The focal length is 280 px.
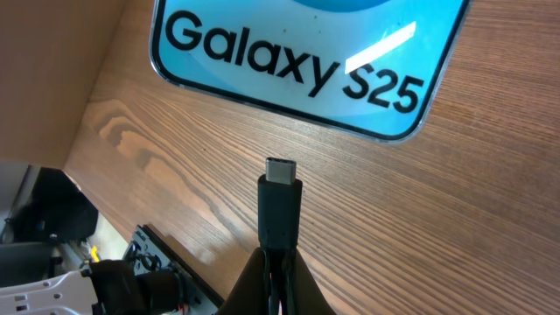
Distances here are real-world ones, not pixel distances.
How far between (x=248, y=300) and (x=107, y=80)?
79.9 cm

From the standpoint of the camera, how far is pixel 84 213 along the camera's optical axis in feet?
6.778

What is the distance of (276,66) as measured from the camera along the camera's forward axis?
0.064 m

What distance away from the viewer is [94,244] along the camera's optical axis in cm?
212.1

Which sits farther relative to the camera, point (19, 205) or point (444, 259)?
point (19, 205)

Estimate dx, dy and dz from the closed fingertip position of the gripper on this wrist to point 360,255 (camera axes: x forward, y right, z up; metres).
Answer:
(0.237, 0.099, -0.082)

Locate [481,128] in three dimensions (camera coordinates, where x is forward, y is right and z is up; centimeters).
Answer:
(29.2, 21.2, 3.0)

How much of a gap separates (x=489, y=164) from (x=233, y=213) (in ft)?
1.085

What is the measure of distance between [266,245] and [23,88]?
0.824 meters

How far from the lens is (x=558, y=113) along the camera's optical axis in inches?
10.36

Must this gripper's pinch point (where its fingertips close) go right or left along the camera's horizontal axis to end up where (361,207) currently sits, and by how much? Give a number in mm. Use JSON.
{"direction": "right", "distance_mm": 102}

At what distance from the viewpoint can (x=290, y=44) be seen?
62mm

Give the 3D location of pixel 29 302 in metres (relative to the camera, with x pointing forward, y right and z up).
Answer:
(0.270, -0.238, -0.140)

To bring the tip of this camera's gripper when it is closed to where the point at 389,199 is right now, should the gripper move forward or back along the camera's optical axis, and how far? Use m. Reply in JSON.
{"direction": "forward", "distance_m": 0.231}

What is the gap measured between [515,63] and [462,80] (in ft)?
0.155

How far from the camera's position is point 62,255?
2.233 m

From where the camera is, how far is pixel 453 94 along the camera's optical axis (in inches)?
12.20

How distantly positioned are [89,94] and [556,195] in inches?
35.86

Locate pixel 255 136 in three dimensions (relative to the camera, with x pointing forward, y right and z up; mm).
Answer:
(438, -33, 31)

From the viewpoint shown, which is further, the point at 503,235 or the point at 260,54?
the point at 503,235

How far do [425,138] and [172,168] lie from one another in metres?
0.417

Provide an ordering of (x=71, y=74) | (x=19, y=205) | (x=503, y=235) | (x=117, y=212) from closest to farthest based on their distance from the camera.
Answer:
(x=503, y=235) → (x=117, y=212) → (x=71, y=74) → (x=19, y=205)

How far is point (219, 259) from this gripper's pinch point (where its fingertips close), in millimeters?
375

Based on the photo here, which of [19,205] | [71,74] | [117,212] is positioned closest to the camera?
[117,212]

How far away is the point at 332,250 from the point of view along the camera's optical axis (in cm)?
35.0

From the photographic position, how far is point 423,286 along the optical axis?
295mm
